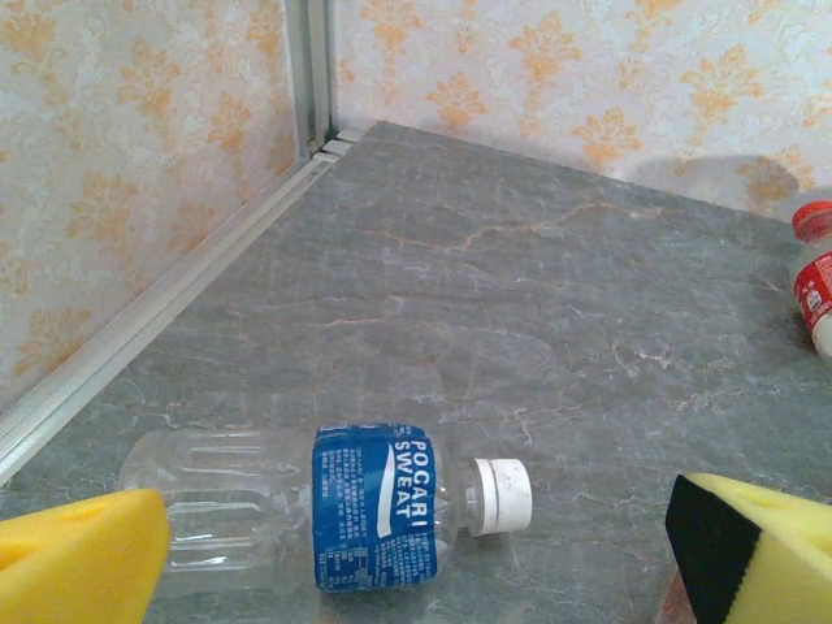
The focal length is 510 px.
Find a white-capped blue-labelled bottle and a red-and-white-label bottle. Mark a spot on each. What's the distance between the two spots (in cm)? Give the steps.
White-capped blue-labelled bottle: at (345, 507), depth ≈ 18.7 cm
Red-and-white-label bottle: at (813, 220), depth ≈ 38.0 cm
Offset across the image ≈ 35.6 cm
Depth offset = 38.0 - 18.7 = 19.3 cm
Straight-line distance = sqrt(offset across the image^2 + depth offset^2) = sqrt(35.6^2 + 19.3^2) = 40.5 cm
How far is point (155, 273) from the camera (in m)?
0.408
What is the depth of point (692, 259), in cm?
39.9
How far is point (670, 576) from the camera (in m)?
0.232
